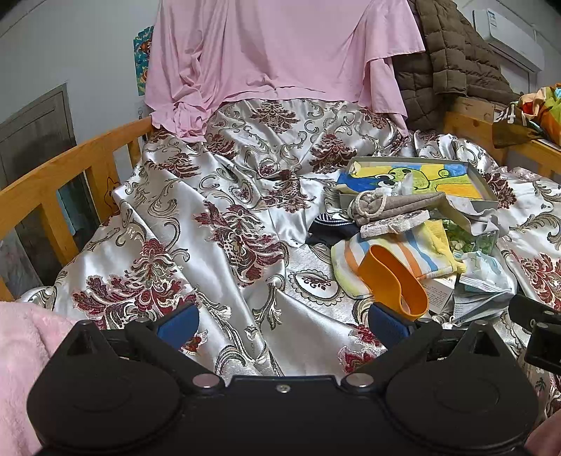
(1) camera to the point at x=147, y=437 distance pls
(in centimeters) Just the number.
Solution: 3.6
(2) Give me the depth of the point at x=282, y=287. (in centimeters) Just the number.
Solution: 29.3
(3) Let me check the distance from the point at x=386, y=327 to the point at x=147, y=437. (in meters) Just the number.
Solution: 0.109
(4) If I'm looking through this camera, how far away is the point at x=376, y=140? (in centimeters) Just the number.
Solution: 79.3
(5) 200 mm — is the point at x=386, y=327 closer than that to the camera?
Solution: Yes
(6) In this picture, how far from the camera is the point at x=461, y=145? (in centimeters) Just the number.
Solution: 64.2
